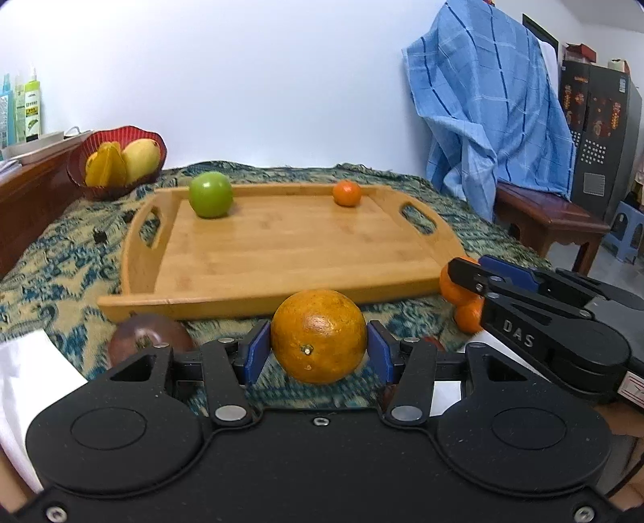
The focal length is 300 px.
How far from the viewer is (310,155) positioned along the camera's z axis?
2.662 ft

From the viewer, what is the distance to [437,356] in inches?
3.66

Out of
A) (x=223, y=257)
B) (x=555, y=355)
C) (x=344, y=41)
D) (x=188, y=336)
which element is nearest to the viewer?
(x=555, y=355)

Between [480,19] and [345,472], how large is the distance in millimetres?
1100

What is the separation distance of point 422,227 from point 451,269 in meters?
0.23

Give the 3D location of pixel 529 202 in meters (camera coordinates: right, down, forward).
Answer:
(0.544, -0.134, 0.636)

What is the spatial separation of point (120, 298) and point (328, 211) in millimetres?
293

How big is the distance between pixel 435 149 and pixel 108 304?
0.90m

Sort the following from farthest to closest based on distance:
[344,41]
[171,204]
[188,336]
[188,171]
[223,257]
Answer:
1. [344,41]
2. [188,171]
3. [171,204]
4. [223,257]
5. [188,336]

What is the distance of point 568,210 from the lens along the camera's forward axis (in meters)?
0.67

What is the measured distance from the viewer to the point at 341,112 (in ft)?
2.54

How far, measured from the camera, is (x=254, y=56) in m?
0.64

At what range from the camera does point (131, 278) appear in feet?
0.72

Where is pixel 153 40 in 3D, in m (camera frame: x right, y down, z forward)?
(-0.424, -0.543, 0.530)

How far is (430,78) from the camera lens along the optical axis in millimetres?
737

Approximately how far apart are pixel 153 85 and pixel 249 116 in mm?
281

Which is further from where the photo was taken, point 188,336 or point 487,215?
point 487,215

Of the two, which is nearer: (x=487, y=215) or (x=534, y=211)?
(x=534, y=211)

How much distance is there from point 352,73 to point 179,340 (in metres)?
0.80

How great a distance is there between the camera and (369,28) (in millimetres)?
662

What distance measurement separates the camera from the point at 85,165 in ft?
1.49

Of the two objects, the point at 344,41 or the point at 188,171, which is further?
the point at 344,41

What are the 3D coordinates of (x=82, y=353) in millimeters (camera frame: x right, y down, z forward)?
(-191, 81, 175)
